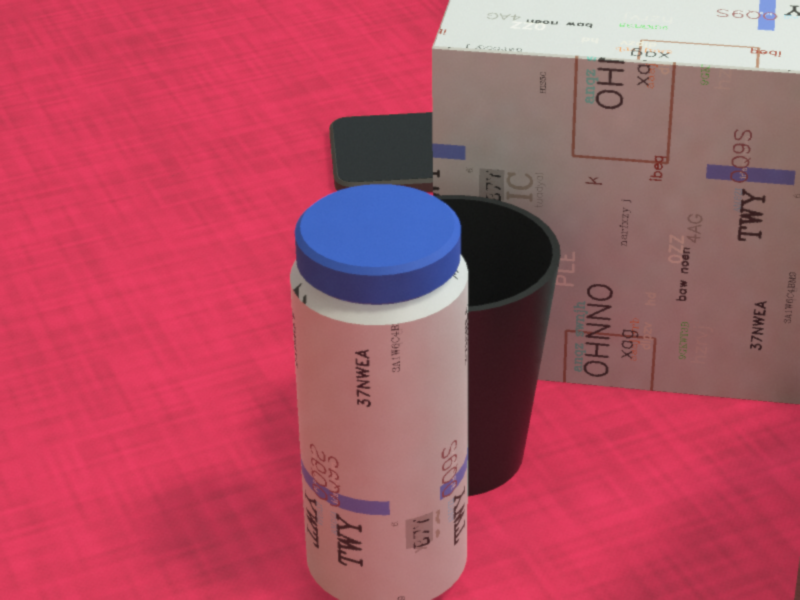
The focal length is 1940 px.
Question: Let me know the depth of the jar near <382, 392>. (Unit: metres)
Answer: ~0.65 m.

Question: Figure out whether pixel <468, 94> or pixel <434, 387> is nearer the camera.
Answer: Pixel <434, 387>.

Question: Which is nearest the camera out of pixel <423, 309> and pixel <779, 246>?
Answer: Pixel <423, 309>.

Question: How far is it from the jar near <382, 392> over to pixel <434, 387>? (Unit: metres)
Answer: ~0.02 m.

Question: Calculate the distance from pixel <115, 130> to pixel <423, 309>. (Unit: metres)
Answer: ~0.42 m.

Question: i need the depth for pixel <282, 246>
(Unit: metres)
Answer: ~0.92 m.

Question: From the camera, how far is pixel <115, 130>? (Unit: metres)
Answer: ~1.02 m.

